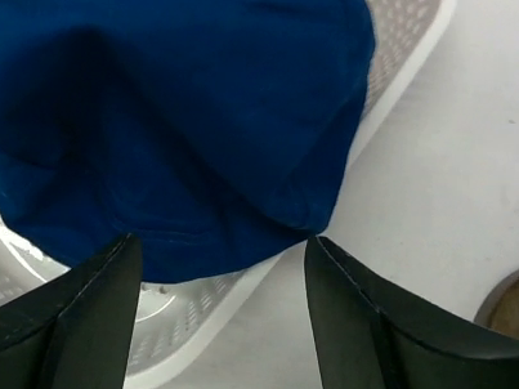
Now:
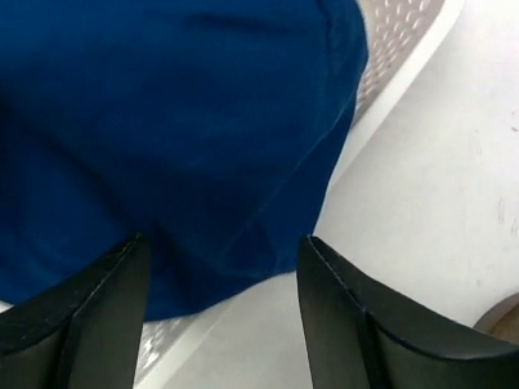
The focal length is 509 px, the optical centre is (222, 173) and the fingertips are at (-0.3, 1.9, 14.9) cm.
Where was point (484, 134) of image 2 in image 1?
[484, 126]
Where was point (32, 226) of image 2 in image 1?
[115, 185]
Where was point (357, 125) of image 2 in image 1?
[368, 115]
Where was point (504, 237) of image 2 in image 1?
[508, 218]
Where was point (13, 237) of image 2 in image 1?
[92, 201]
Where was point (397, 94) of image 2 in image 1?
[401, 88]
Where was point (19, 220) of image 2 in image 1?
[101, 185]
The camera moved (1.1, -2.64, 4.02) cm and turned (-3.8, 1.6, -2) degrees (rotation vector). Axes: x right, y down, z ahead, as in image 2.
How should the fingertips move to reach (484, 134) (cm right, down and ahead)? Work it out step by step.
In image 1: (484, 126)
Lens distortion: small
With the camera's turn undone = (484, 126) rotated by (3.8, -1.6, 2) degrees = (470, 102)
Shift in y = 102 - 134 = -32 px
Pixels from centre = 102 - 173 = -71 px
Depth = (focal length · move down - pixels from centre · move ahead) / shift = (509 · (-2.64) - (-71) · 4.02) / (-32) = (-1343.76 - (-285.42)) / (-32) = -1058.34 / (-32) = 33.1 cm
Right of the camera ≈ 17.2 cm
Down from the camera ≈ -2.6 cm
From the fingertips = (right, down, depth) - fingertips = (17.2, -2.6, 33.1) - (-0.3, 1.9, 14.9) = (17.5, -4.5, 18.2) cm
Would closing now pinch that exact spot? no
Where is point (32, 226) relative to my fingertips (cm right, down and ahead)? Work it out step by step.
In image 1: (115, 185)
Lens distortion: small
With the camera's turn undone = (115, 185) rotated by (3.8, -1.6, 2) degrees = (100, 147)
Shift in y = 147 - 226 = -79 px
Pixels from centre = 147 - 173 = -26 px
Depth = (focal length · move down - pixels from centre · move ahead) / shift = (509 · (-2.64) - (-26) · 4.02) / (-79) = (-1343.76 - (-104.52)) / (-79) = -1239.24 / (-79) = 15.7 cm
Right of the camera = (x - centre x) · depth / focal length = (32 - 222) · 15.7 / 509 = -5.9 cm
Down from the camera = (y - centre y) · depth / focal length = (226 - 173) · 15.7 / 509 = 1.6 cm
From the fingertips = (right, down, depth) - fingertips = (-5.9, 1.6, 15.7) - (-0.3, 1.9, 14.9) = (-5.6, -0.3, 0.8) cm
Would closing now pinch that exact spot? no
